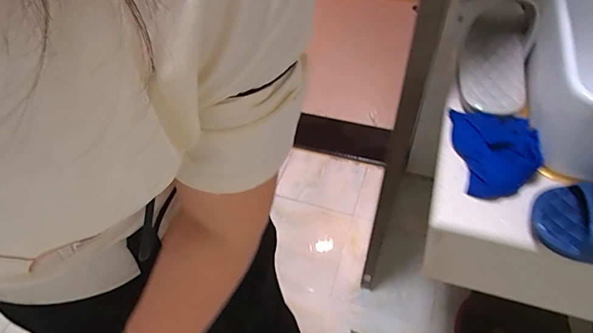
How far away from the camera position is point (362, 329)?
1162 mm

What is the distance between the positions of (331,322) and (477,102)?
821 mm

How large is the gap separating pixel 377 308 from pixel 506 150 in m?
0.808

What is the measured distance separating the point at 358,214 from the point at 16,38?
131.4 centimetres

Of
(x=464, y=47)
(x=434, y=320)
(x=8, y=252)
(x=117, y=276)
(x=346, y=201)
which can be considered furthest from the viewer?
(x=346, y=201)

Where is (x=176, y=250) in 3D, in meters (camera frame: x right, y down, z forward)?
(-0.108, 0.075, 0.352)

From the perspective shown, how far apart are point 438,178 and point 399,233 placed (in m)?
0.778

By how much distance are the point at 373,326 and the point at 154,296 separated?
3.120 feet

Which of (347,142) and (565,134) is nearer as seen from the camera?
(565,134)

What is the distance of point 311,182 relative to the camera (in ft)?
5.070

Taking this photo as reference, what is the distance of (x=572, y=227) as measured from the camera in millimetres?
470

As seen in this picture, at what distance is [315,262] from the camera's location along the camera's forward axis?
1.281 meters

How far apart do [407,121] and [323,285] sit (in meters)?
0.717

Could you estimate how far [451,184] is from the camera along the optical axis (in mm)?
532

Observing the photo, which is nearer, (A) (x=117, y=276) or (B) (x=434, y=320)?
(A) (x=117, y=276)

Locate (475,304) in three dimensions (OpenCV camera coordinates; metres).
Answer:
(0.489, 0.378, 1.090)

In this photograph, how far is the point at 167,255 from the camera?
0.357 m

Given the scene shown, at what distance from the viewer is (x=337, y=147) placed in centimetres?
159.6

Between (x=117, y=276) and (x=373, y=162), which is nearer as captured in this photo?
(x=117, y=276)

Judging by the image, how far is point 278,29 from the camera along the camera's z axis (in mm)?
203

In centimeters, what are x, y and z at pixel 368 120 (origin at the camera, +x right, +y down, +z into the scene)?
(29.9, -18.8, 166.4)

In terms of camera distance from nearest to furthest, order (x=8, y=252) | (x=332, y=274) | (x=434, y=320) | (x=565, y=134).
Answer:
(x=8, y=252) → (x=565, y=134) → (x=434, y=320) → (x=332, y=274)

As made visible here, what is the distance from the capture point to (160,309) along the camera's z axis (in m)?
0.354
